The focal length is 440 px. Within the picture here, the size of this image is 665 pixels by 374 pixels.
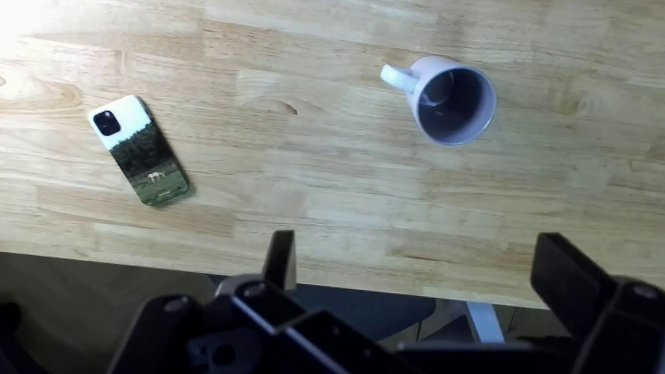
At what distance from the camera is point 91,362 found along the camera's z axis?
5.502 ft

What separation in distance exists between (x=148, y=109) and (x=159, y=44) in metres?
0.086

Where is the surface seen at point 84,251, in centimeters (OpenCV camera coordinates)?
(-37.9, 10.0, 68.0)

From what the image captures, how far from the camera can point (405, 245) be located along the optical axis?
0.687 metres

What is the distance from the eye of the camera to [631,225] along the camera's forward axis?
68.2 cm

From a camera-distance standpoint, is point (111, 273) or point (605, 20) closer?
point (605, 20)

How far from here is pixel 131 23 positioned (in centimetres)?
54.6

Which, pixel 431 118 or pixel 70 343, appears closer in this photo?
pixel 431 118

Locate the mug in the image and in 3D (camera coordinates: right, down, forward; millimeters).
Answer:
(422, 71), at (100, -128, 498)

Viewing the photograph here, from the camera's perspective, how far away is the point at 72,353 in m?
1.658

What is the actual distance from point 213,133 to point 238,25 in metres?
0.145

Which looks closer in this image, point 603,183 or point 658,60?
point 658,60

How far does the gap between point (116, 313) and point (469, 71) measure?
1.556m

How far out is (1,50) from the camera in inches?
21.90

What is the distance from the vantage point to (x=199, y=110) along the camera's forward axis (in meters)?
0.593

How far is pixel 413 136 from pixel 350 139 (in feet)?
0.285

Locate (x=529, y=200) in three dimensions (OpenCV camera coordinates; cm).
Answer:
(29.3, 2.1, 66.0)

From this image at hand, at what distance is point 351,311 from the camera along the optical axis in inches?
44.86

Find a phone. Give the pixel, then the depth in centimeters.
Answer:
[140,151], 60.5 centimeters
